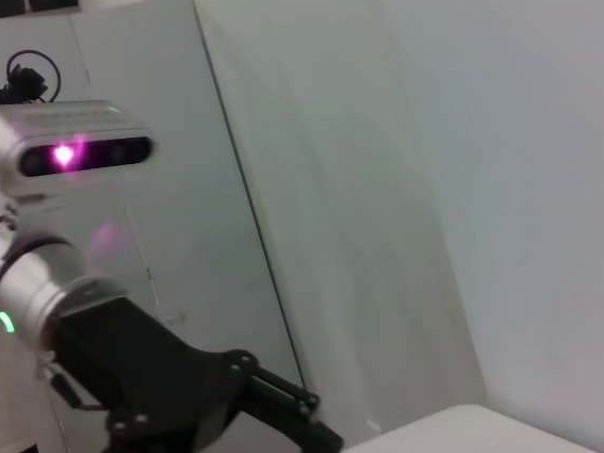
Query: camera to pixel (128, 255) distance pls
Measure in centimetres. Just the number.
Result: 192.5
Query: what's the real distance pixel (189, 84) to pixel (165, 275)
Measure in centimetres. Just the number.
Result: 57.3
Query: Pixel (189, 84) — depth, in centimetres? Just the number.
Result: 190.4
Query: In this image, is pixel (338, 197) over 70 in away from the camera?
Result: No.
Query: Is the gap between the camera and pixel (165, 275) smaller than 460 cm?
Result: Yes.
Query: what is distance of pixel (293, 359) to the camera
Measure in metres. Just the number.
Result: 2.016
